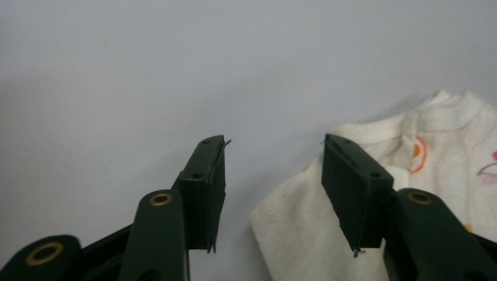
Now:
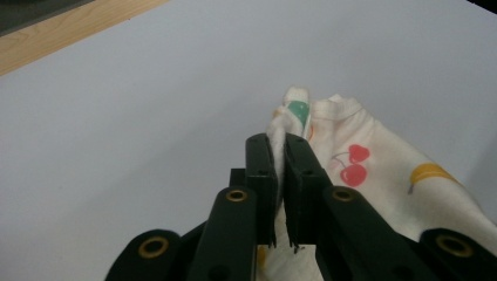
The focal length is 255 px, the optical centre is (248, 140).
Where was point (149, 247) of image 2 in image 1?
on the gripper
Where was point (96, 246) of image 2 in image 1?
[132, 99]
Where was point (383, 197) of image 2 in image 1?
out of view
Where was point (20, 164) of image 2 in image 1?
[72, 23]
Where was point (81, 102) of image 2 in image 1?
out of view
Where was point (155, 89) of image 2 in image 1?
out of view
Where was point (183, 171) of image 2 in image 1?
[240, 45]
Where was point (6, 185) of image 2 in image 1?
[56, 37]
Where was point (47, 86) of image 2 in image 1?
out of view
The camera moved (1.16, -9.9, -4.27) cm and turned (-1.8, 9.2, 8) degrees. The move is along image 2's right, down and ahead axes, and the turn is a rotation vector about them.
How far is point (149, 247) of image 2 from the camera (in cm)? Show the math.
Same point in image 1: it moves with the camera, so can't triangulate
Depth by eye ≈ 5.8 cm
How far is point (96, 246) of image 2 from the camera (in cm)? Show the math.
Same point in image 1: (132, 99)
Lens distortion: small
With the camera's turn undone = (132, 99) rotated by (1.8, -9.2, -8) degrees = (72, 108)
Shift in y = 108 - 246 = -138 px
Pixels from centre = 108 - 140 = -32 px
Depth = (focal length × move down - pixels from centre × move ahead) / shift = (255 × (-9.9) - (-32) × (-4.27)) / (-138) = (-2524.5 - 136.64) / (-138) = -2661.14 / (-138) = 19.3 cm
